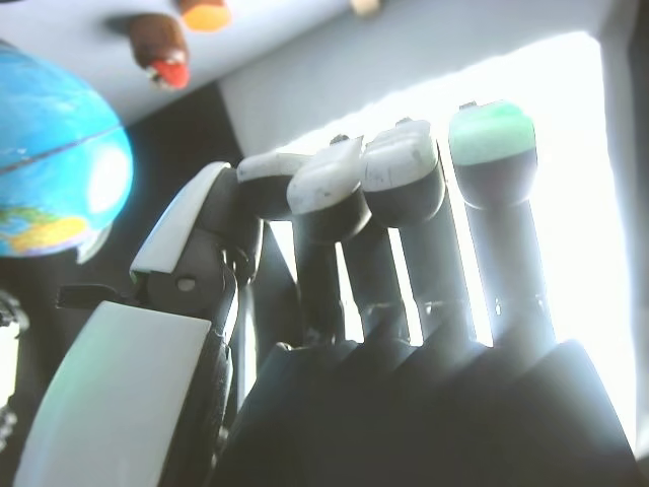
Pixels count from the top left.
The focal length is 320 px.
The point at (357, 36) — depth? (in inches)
Roughly 17.9 inches.
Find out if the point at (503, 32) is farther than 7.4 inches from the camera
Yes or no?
Yes.
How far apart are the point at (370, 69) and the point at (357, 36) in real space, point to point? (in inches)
Roughly 1.9 inches.
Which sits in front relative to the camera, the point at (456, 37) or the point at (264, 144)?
The point at (456, 37).
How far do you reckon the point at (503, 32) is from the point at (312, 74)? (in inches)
Roughly 10.8 inches.
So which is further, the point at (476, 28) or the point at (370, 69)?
The point at (370, 69).
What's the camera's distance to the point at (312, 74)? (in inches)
Roughly 19.6 inches.
